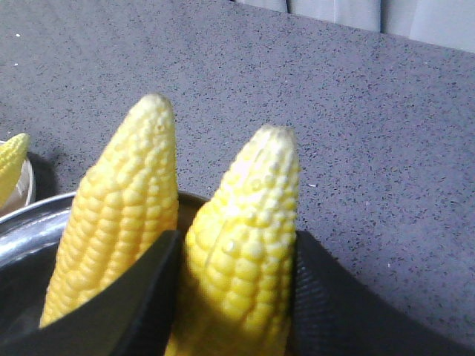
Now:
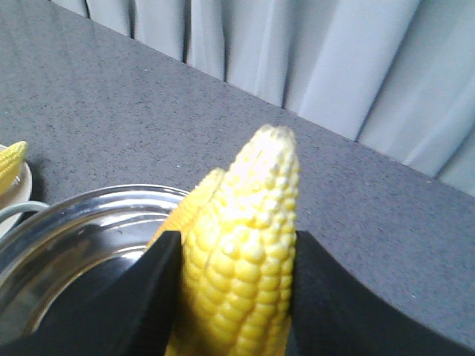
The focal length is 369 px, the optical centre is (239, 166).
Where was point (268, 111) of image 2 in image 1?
[358, 41]
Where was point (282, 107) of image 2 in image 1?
[381, 31]
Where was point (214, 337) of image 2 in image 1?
moved
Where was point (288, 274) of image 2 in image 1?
moved
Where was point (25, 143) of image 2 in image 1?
[24, 136]
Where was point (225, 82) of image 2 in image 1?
[288, 13]
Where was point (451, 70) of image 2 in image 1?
out of view
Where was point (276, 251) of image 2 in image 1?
moved
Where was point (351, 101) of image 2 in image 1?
out of view
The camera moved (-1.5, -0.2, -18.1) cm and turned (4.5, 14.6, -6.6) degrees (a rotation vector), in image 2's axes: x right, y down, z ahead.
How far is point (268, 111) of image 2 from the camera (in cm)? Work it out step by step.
In image 1: (358, 41)
Lens distortion: small
With the camera's turn undone = (358, 41) rotated by (-4.5, -14.6, 6.6) degrees = (270, 86)
Shift in y = 86 - 111 = -25 px
Pixels from centre = 86 - 166 = -80 px
Depth = (focal length * move down - pixels from centre * move ahead) / shift = (369 * (-0.2) - (-80) * (-18.1)) / (-25) = (-73.8 - 1448) / (-25) = -1521.8 / (-25) = 60.9 cm
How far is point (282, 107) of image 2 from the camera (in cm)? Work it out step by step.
In image 1: (381, 31)
Lens distortion: small
With the camera's turn undone = (381, 31) rotated by (-4.5, -14.6, 6.6) degrees = (290, 81)
Shift in y = 81 - 107 = -26 px
Pixels from centre = 81 - 166 = -85 px
Depth = (focal length * move down - pixels from centre * move ahead) / shift = (369 * (-0.2) - (-85) * (-18.1)) / (-26) = (-73.8 - 1538.5) / (-26) = -1612.3 / (-26) = 62.0 cm
